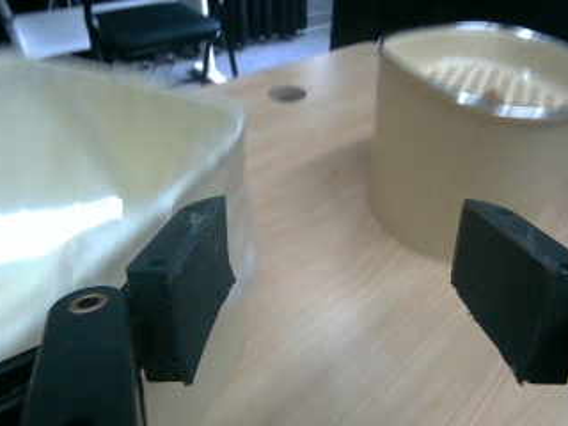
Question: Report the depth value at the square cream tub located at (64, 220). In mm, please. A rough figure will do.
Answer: The camera depth at the square cream tub located at (64, 220) is 249 millimeters.

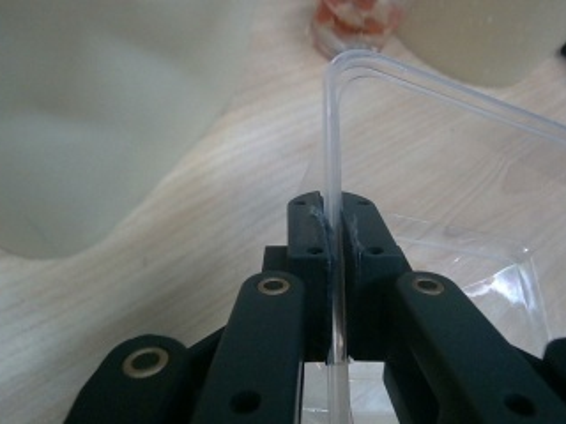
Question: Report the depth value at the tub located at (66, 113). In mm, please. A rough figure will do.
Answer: The camera depth at the tub located at (66, 113) is 97 millimeters.

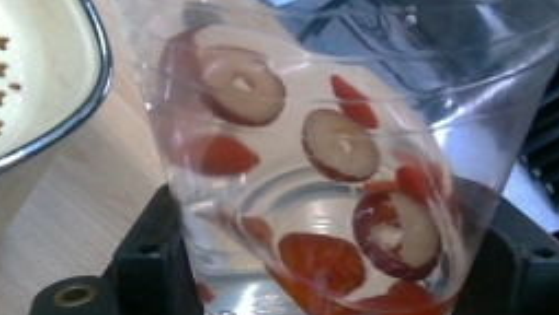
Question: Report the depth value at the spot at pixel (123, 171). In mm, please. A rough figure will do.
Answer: The camera depth at the spot at pixel (123, 171) is 278 millimeters.

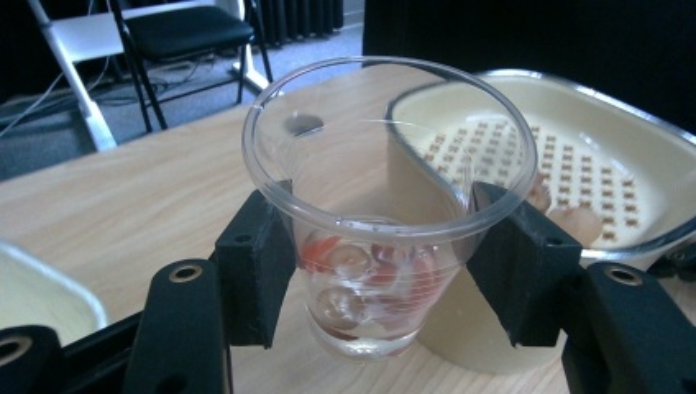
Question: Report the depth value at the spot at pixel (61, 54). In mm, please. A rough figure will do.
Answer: The camera depth at the spot at pixel (61, 54) is 1324 millimeters.

